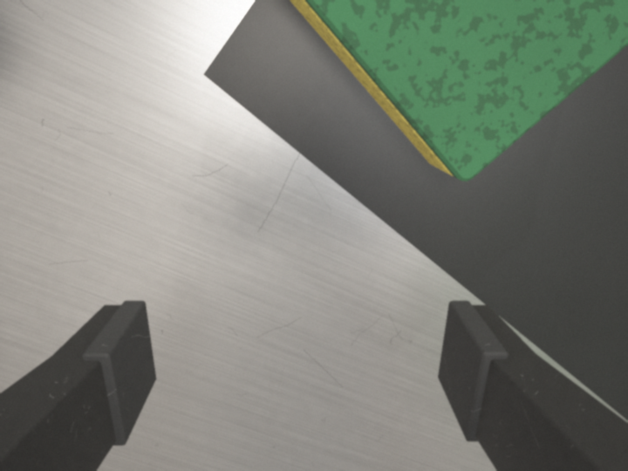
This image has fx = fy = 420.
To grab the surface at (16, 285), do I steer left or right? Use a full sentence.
To line up with the surface at (16, 285), the gripper must shift left.
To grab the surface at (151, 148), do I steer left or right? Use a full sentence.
To line up with the surface at (151, 148), the gripper must shift left.
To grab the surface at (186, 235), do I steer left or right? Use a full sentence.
To line up with the surface at (186, 235), the gripper must shift left.
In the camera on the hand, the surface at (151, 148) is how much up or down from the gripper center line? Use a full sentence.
In the wrist camera image, the vertical offset of the surface at (151, 148) from the gripper's pointing line is 40 mm up.
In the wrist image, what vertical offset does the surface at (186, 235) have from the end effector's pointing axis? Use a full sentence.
Measured in the wrist cam image, the surface at (186, 235)'s vertical distance from the end effector's aim line is 6 mm up.
